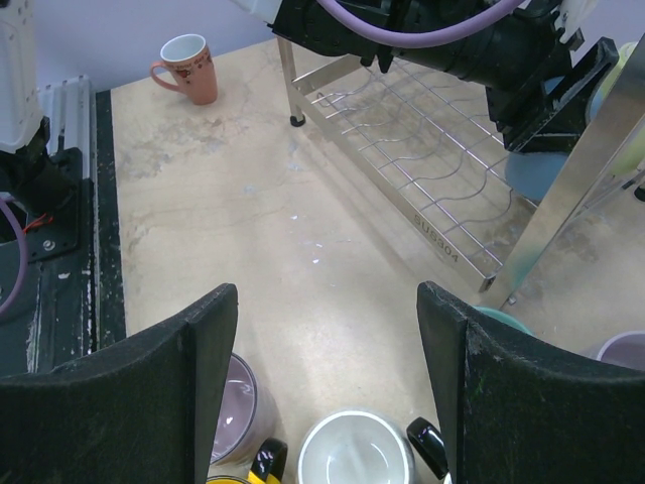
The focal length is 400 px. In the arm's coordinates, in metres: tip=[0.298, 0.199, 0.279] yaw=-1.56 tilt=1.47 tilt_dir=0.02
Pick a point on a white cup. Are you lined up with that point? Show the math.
White cup: at (366, 454)
Spot straight below the gripper: (360, 418)
Error right in the picture ≈ 0.005 m
Error up in the picture ≈ -0.031 m
Picture right, in the arm's axes = (cos(yaw), sin(yaw)) = (cos(-1.56), sin(-1.56)) = (0.011, -1.000)
Picture up, in the arm's axes = (-sin(yaw), cos(yaw)) = (1.000, 0.011)
Move = error right × picture right + error up × picture up = 0.005 × (0.011, -1.000) + (-0.031) × (1.000, 0.011) = (-0.031, -0.005) m
New position = tip + move = (0.298, 0.199) + (-0.031, -0.005) = (0.267, 0.194) m
Length of the move = √((-0.031)² + (-0.005)²) = 0.031 m
Lined up (within 0.02 m)? 0.031 ≥ 0.02, so no
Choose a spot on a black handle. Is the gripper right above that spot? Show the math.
Black handle: at (424, 436)
Spot straight below the gripper: (360, 418)
Error right in the picture ≈ 0.048 m
Error up in the picture ≈ -0.029 m
Picture right, in the arm's axes = (cos(yaw), sin(yaw)) = (cos(-1.56), sin(-1.56)) = (0.011, -1.000)
Picture up, in the arm's axes = (-sin(yaw), cos(yaw)) = (1.000, 0.011)
Move = error right × picture right + error up × picture up = 0.048 × (0.011, -1.000) + (-0.029) × (1.000, 0.011) = (-0.028, -0.048) m
New position = tip + move = (0.298, 0.199) + (-0.028, -0.048) = (0.270, 0.151) m
Length of the move = √((-0.028)² + (-0.048)²) = 0.056 m
Lined up (within 0.02 m)? 0.056 ≥ 0.02, so no
